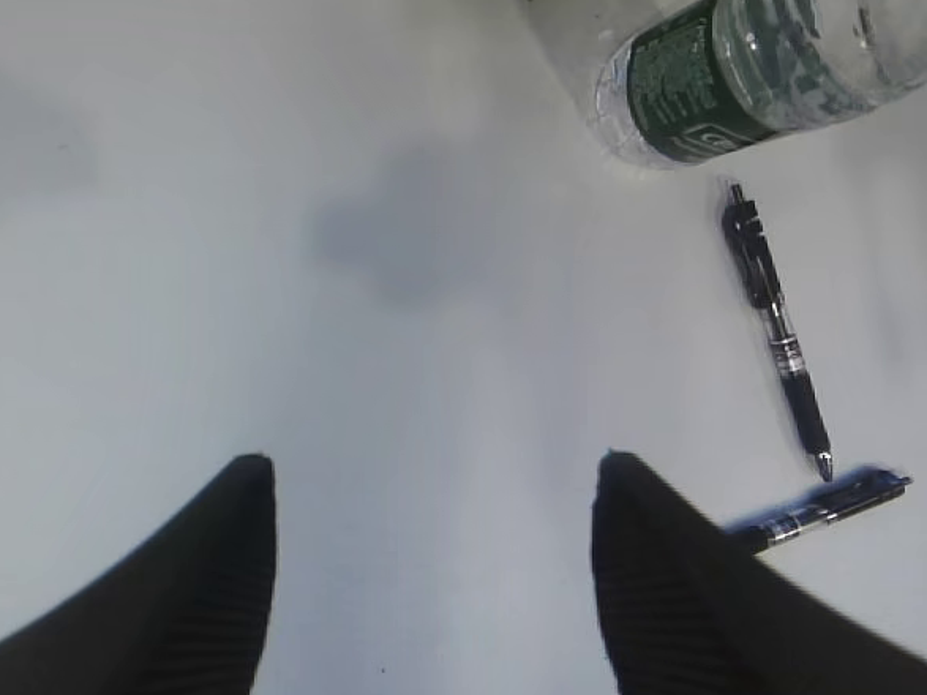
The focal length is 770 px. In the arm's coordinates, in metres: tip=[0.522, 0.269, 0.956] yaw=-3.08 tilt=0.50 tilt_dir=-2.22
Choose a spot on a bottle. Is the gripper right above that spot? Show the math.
Bottle: pixel (809, 40)
Spot straight below the gripper: (267, 393)
Error right in the image: about 0.147 m
Error up in the image: about 0.114 m
Image right, in the arm's axes = (cos(yaw), sin(yaw)) = (cos(-3.08), sin(-3.08)) = (-0.998, -0.062)
Image up, in the arm's axes = (-sin(yaw), cos(yaw)) = (0.062, -0.998)
Move = error right * image right + error up * image up = 0.147 * (-0.998, -0.062) + 0.114 * (0.062, -0.998) = (-0.140, -0.123) m
New position = tip + move = (0.522, 0.269) + (-0.140, -0.123) = (0.382, 0.146) m
Length of the move = sqrt((-0.140)^2 + (-0.123)^2) = 0.186 m
Lined up (within 0.02 m)? 0.186 >= 0.02, so no
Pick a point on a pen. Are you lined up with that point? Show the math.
Pen: pixel (743, 225)
Spot straight below the gripper: (267, 393)
Error right in the image: about 0.213 m
Error up in the image: about 0.071 m
Image right, in the arm's axes = (cos(yaw), sin(yaw)) = (cos(-3.08), sin(-3.08)) = (-0.998, -0.062)
Image up, in the arm's axes = (-sin(yaw), cos(yaw)) = (0.062, -0.998)
Move = error right * image right + error up * image up = 0.213 * (-0.998, -0.062) + 0.071 * (0.062, -0.998) = (-0.208, -0.084) m
New position = tip + move = (0.522, 0.269) + (-0.208, -0.084) = (0.314, 0.185) m
Length of the move = sqrt((-0.208)^2 + (-0.084)^2) = 0.224 m
Lined up (within 0.02 m)? 0.224 >= 0.02, so no
